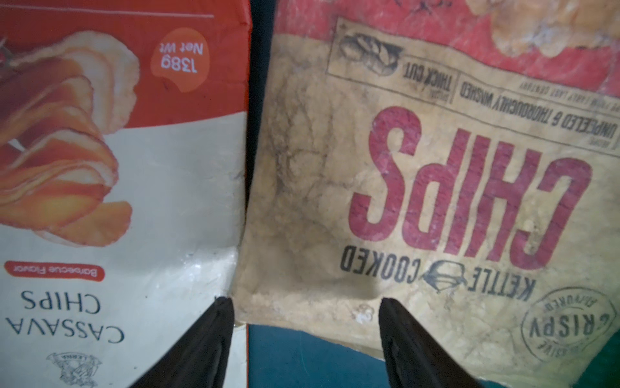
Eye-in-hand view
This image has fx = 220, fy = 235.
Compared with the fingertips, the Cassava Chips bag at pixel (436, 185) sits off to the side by 2.2 inches right.
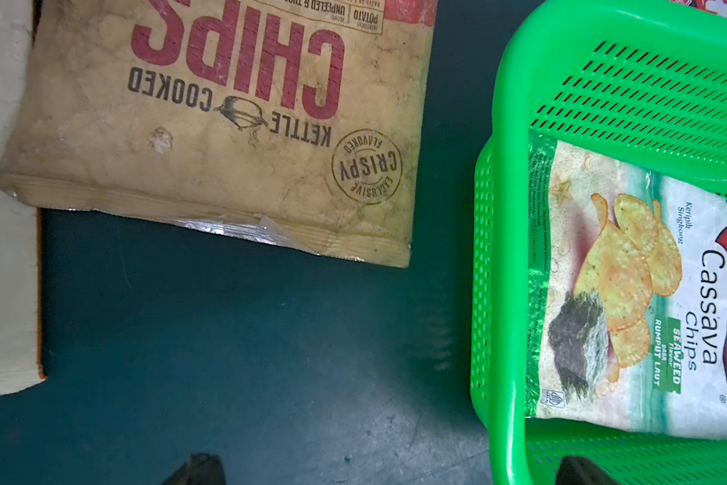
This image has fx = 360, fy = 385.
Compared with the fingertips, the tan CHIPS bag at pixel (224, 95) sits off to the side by 3.6 inches left.
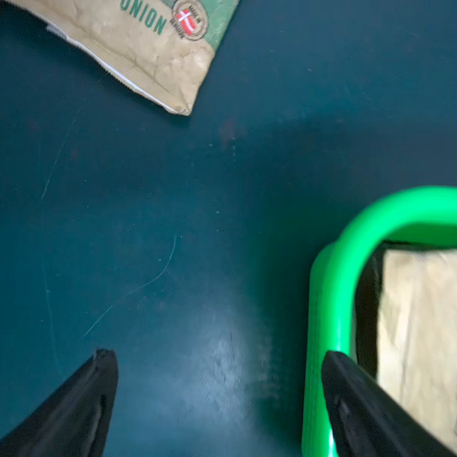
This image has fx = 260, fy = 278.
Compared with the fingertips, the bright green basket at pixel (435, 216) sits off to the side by 4.9 inches right.
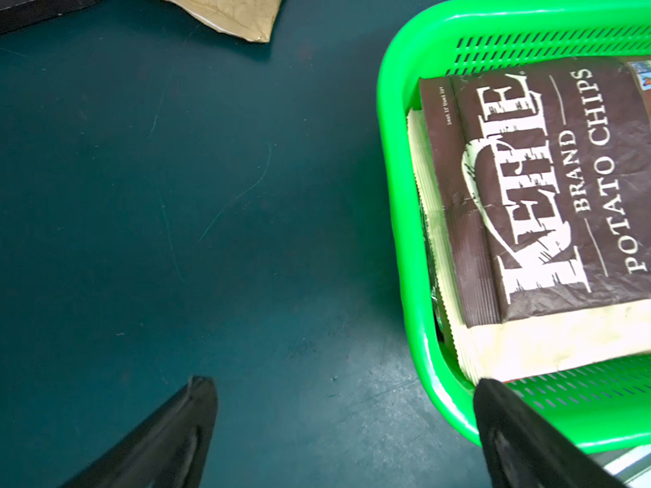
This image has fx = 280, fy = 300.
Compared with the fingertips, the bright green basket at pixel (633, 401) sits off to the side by 6.6 inches right.
